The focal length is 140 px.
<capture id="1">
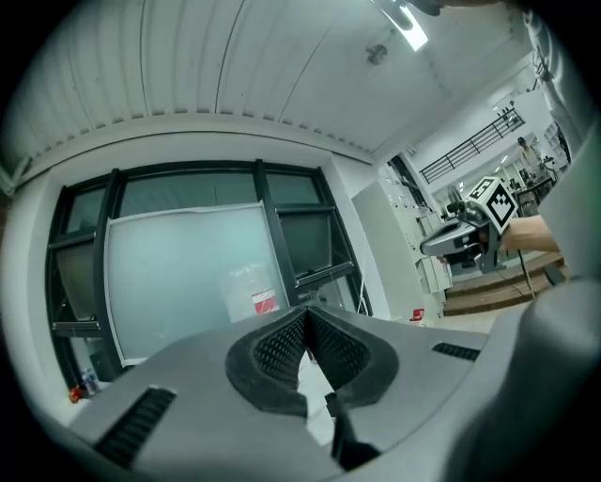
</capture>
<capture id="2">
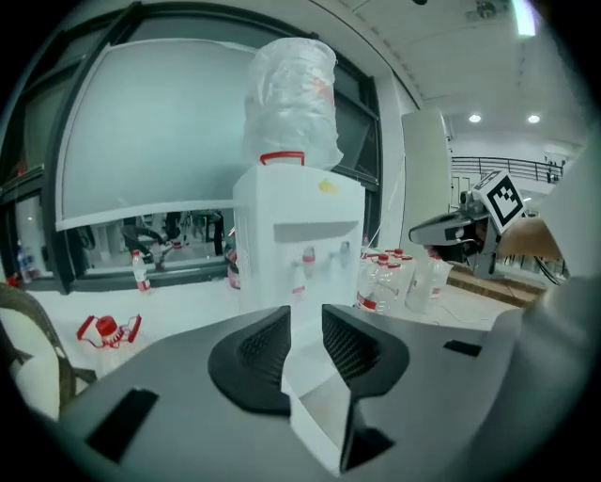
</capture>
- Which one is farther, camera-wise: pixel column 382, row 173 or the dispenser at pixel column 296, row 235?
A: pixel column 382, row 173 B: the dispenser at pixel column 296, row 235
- A
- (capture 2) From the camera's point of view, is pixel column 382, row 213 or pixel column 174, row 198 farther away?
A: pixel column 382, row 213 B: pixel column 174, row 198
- A
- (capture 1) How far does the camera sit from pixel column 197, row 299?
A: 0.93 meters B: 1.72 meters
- A
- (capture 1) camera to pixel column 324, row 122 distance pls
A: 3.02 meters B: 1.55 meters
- B
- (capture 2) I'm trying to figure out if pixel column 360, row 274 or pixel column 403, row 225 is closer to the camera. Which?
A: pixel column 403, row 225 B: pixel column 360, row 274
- B
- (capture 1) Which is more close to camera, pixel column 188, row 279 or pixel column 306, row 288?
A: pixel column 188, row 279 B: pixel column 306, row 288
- A
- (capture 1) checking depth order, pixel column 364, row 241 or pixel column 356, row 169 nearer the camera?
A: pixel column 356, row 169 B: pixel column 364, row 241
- B
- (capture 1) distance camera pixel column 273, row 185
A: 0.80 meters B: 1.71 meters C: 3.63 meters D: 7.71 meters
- B
